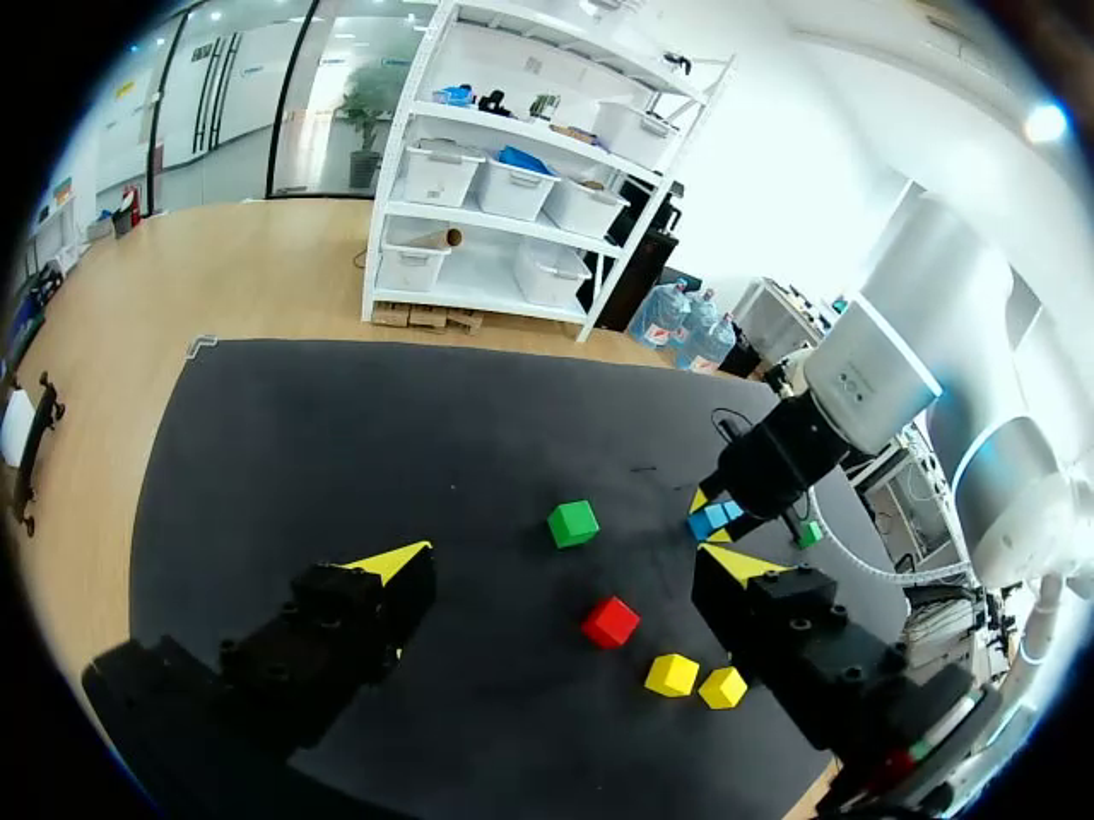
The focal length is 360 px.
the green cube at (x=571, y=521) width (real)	4 centimetres
